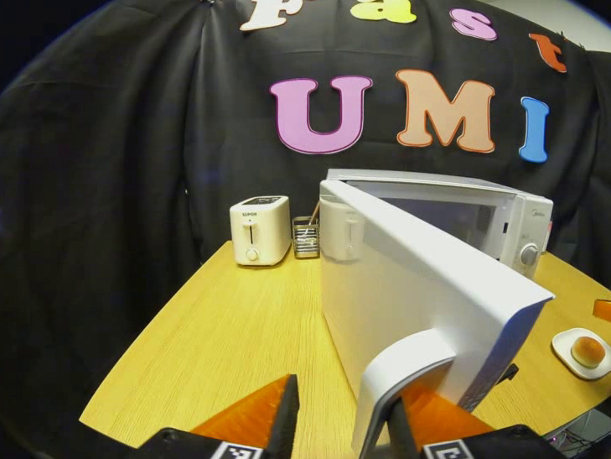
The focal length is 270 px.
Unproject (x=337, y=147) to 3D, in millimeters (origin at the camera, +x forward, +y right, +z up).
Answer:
(771, 89, 283)

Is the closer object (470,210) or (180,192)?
(470,210)

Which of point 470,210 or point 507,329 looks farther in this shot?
point 470,210

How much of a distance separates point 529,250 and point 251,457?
1.648ft

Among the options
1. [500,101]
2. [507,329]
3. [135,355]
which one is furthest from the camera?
[500,101]

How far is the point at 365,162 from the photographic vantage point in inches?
30.20

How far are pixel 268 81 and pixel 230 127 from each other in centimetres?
20.4

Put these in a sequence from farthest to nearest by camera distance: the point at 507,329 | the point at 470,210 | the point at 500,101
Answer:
the point at 500,101, the point at 470,210, the point at 507,329

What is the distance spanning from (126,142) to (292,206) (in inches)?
21.48

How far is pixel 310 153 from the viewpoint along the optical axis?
0.790 m

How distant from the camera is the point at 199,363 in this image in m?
0.306

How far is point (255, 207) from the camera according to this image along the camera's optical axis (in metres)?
0.594

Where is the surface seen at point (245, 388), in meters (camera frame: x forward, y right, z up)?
(0.266, -0.080, -0.214)

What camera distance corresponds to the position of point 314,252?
2.203 feet

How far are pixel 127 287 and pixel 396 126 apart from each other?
889 mm

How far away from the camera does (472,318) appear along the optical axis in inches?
3.47

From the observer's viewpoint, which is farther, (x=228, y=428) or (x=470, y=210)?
(x=470, y=210)

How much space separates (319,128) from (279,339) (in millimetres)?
668

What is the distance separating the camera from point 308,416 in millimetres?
223

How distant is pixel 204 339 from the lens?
0.361 m

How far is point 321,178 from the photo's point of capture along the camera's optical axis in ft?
2.635

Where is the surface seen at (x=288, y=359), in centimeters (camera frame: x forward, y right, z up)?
(32.0, -2.7, -19.5)

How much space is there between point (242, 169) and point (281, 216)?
28.4cm
